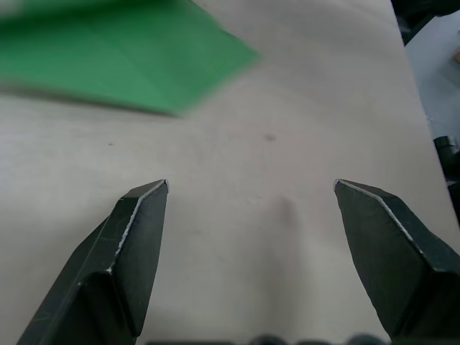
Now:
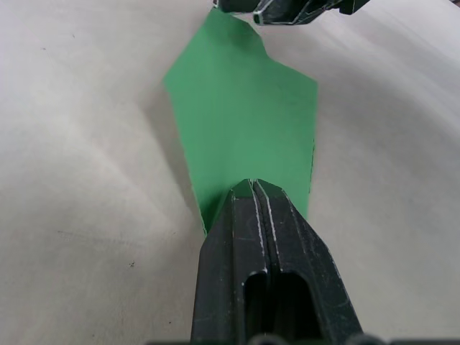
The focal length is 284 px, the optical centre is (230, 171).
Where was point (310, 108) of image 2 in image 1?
[204, 30]
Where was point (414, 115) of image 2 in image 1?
[290, 16]
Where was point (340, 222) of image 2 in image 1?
[249, 105]
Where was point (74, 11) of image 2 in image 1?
out of view
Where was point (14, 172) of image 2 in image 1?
out of view
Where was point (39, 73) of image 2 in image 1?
out of view
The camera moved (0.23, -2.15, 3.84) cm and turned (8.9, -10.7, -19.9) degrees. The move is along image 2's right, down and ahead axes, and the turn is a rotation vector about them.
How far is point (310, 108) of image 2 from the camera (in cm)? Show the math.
In image 1: (204, 30)
Lens distortion: small
Corrected for the turn = (204, 30) rotated by (-8.9, 10.7, 19.9) degrees = (296, 88)
Shift in y = 88 - 108 = -20 px
Pixels from centre = 88 - 171 = -83 px
Depth = (focal length * move down - pixels from centre * move ahead) / shift = (284 * (-2.15) - (-83) * 3.84) / (-20) = (-610.6 - (-318.72)) / (-20) = -291.88 / (-20) = 14.6 cm
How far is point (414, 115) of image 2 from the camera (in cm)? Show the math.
In image 1: (290, 16)
Lens distortion: small
Corrected for the turn = (290, 16) rotated by (-8.9, 10.7, 19.9) degrees = (385, 98)
Shift in x = 385 - 414 = -29 px
Pixels from centre = 385 - 230 = 155 px
Depth = (focal length * move right - pixels from centre * move ahead) / shift = (284 * 0.23 - 155 * 3.84) / (-29) = (65.32 - 595.2) / (-29) = -529.88 / (-29) = 18.3 cm
